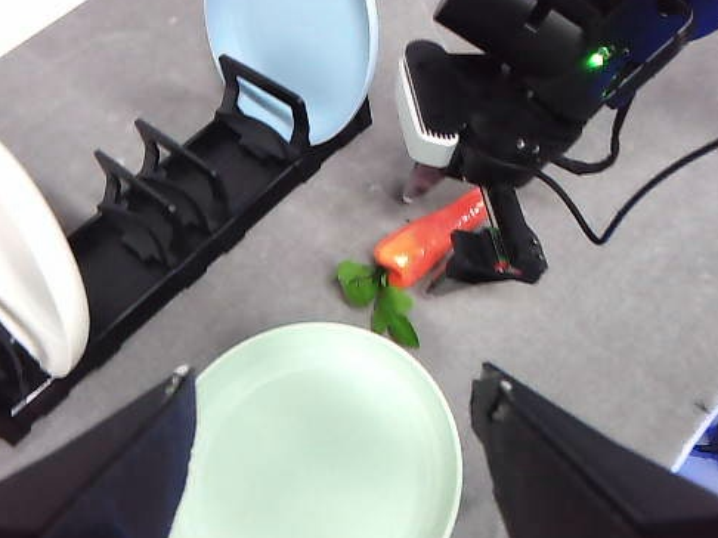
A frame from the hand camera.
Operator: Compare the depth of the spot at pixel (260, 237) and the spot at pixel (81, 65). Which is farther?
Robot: The spot at pixel (81, 65).
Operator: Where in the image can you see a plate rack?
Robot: (148, 235)
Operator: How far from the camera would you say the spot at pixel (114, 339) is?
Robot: Around 524mm.
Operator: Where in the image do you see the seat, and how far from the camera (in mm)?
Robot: I can't see the seat here.
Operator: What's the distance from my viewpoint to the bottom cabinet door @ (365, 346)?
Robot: I can't find the bottom cabinet door in this picture.
